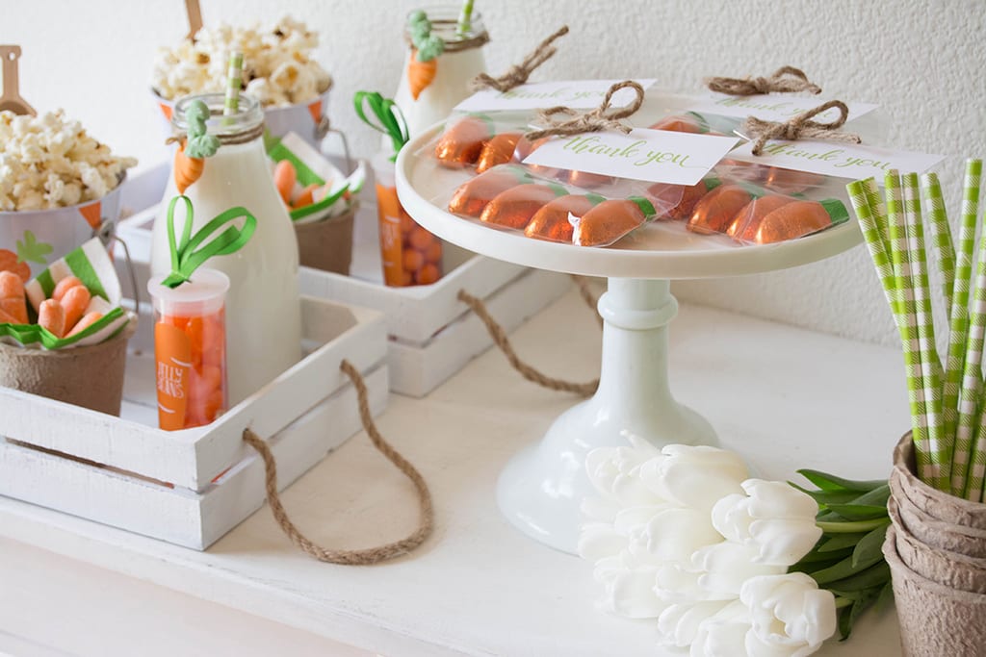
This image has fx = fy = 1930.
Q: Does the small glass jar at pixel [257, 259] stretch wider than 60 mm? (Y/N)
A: Y
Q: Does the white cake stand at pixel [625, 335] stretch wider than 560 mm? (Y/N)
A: N
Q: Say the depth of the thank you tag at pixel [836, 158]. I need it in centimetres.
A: 102.5 cm
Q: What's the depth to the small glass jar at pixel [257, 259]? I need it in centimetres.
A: 113.8 cm
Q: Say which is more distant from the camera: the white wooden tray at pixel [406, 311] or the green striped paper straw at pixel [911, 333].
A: the white wooden tray
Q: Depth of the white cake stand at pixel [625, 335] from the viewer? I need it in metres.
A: 1.076 m
